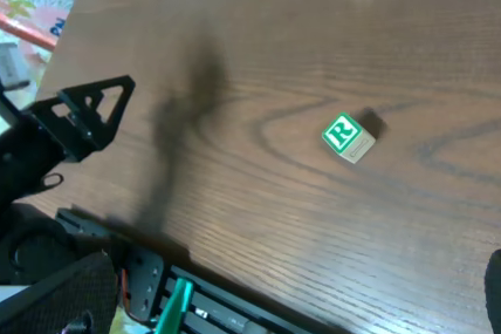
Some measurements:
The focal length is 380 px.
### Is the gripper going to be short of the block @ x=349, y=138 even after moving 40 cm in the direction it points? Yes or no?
No.

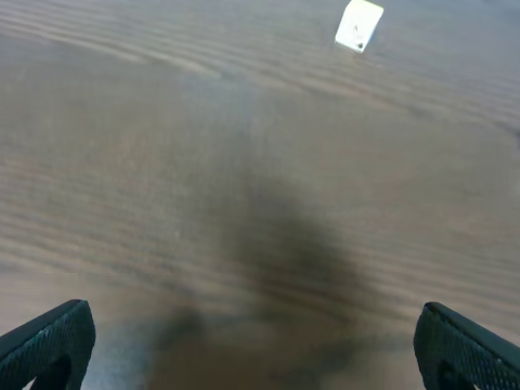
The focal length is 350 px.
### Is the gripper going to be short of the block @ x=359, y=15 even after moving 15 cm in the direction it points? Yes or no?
Yes.

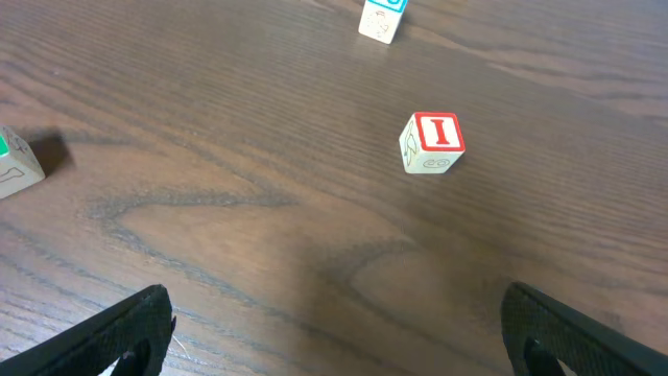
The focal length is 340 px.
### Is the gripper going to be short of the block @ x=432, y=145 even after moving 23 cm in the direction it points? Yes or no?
No.

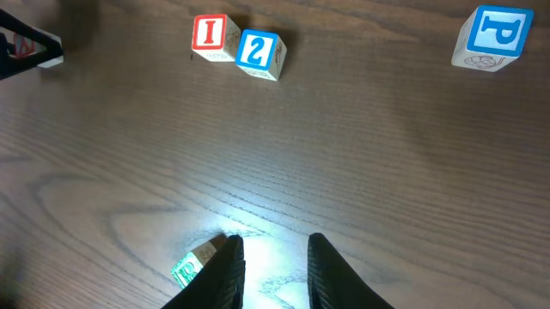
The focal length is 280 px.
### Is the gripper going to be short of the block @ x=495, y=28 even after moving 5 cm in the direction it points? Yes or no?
Yes.

